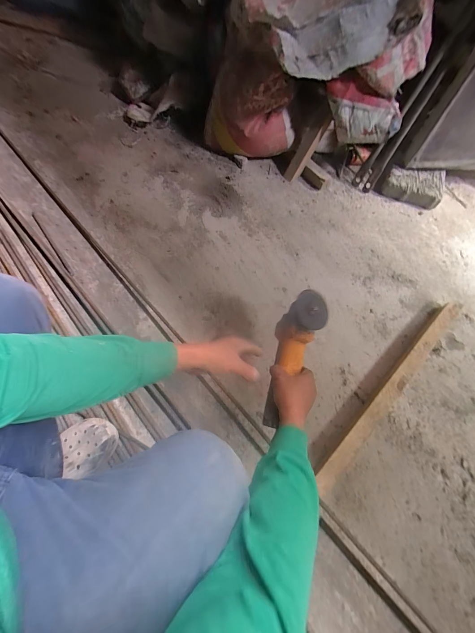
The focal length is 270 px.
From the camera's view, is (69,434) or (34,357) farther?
(69,434)

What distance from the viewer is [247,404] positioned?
2.134 ft

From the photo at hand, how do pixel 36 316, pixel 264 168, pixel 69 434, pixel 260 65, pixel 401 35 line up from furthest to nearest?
pixel 264 168 → pixel 260 65 → pixel 401 35 → pixel 69 434 → pixel 36 316

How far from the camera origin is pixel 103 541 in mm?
268

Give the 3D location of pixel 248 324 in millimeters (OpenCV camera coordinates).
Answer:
(30, 23, 736)

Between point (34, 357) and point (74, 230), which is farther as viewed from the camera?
point (74, 230)

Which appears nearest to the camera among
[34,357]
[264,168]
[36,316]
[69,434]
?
[34,357]

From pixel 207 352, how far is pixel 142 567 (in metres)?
0.244

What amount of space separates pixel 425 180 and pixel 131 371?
1.117 m

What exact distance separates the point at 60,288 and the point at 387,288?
93.8cm

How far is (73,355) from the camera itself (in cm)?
31.3

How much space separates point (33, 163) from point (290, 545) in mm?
1296

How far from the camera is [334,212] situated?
0.914 meters

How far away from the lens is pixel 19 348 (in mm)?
283

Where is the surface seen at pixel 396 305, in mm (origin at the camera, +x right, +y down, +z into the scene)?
(464, -33, 793)

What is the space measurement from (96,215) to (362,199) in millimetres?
909

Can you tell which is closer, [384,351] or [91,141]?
[384,351]

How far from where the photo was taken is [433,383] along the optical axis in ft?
2.294

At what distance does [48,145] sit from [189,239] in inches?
26.32

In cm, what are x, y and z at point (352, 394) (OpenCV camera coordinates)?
(28.8, 19.4, 67.6)

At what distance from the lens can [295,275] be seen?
2.693ft

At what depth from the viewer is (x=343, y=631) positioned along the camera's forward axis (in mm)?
497

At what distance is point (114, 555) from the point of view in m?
0.261
